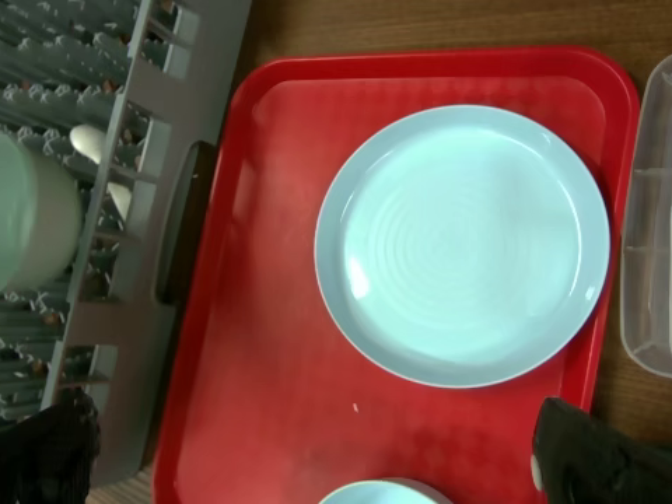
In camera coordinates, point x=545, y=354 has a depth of 27 centimetres.
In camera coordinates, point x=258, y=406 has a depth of 36 centimetres.
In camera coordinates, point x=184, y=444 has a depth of 38 centimetres.
